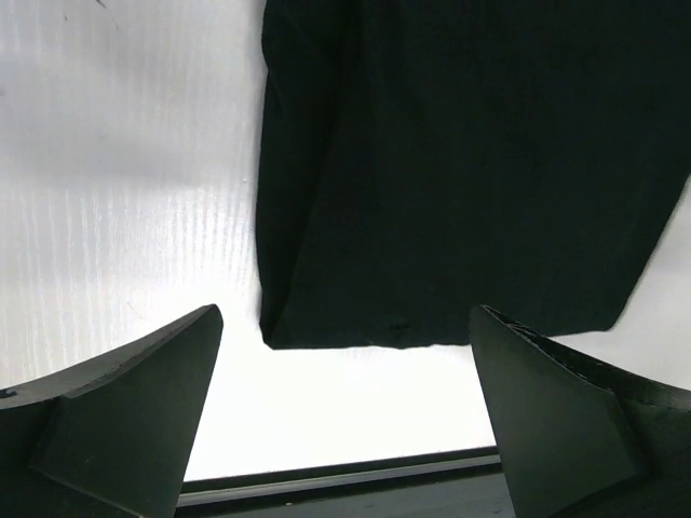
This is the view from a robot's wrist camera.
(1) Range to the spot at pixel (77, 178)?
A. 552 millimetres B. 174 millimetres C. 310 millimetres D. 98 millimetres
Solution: B. 174 millimetres
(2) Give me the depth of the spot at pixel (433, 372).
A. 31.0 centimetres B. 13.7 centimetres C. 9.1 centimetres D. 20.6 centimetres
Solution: A. 31.0 centimetres
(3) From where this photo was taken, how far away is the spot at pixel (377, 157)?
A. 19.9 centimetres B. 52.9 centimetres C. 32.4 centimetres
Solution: A. 19.9 centimetres
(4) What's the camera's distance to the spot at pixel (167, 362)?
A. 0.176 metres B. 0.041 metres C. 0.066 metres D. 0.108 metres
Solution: D. 0.108 metres
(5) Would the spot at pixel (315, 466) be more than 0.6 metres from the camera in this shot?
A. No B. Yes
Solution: A. No
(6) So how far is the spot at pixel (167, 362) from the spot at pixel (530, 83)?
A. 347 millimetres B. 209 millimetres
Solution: B. 209 millimetres
